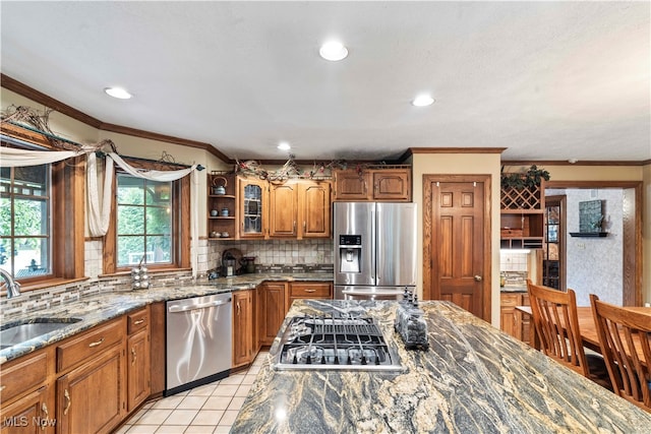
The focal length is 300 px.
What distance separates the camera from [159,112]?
250 centimetres

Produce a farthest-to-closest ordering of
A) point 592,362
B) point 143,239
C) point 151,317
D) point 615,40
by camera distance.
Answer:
1. point 143,239
2. point 151,317
3. point 592,362
4. point 615,40

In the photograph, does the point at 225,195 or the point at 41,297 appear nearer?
the point at 41,297

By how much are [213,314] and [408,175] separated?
264 cm

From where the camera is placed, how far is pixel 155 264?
127 inches

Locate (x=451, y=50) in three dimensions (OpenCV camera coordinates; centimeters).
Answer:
(66, -88, 160)

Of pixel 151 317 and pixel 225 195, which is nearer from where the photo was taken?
pixel 151 317

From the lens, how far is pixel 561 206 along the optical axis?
5926 millimetres

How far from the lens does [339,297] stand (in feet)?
11.5

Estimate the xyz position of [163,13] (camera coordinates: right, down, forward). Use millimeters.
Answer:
(-711, -892, 1332)

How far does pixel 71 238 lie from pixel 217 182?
5.18 feet

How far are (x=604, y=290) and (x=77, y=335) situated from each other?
7.00 m

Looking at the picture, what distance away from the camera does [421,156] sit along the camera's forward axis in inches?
142

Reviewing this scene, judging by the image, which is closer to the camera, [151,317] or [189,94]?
[189,94]

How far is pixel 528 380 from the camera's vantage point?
1151mm

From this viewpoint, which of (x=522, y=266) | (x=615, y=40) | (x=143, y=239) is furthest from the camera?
(x=522, y=266)

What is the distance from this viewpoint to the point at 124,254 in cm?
301

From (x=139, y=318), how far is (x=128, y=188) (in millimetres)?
1362

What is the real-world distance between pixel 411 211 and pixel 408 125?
3.44 ft

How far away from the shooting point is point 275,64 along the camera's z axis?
1748mm

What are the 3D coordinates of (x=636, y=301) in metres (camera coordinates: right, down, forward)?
(4.28, 1.16, 4.18)

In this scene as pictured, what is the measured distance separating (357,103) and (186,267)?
8.30 feet

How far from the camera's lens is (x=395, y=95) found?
7.06 feet
